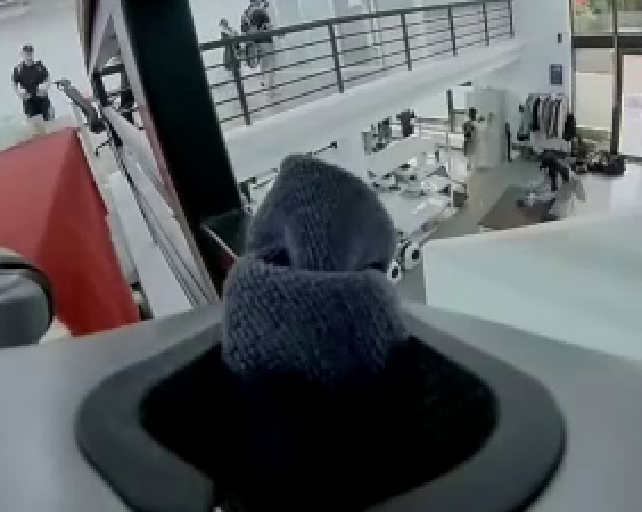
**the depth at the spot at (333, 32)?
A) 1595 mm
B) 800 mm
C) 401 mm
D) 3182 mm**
D)

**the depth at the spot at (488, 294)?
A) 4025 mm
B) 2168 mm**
B)

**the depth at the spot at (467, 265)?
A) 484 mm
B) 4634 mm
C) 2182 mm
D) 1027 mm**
C)

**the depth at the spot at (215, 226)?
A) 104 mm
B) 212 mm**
B)

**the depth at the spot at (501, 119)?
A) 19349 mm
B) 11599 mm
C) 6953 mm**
C)

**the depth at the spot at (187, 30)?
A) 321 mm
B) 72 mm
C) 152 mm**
C)

